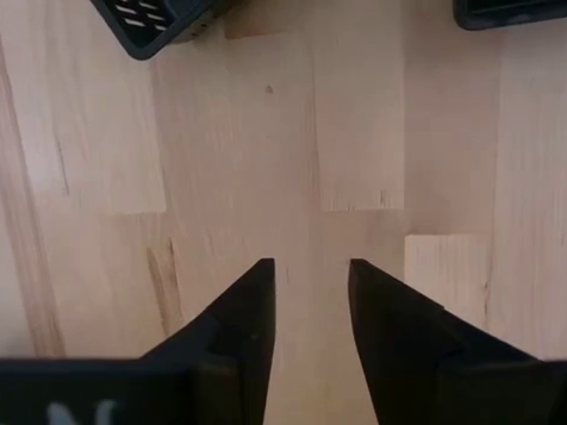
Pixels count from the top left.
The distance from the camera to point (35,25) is 230 mm.
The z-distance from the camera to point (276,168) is 223 mm.
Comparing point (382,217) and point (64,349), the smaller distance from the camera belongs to point (382,217).
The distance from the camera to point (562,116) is 196 mm.
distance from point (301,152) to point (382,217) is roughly 59 mm
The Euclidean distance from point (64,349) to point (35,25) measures 215 mm.
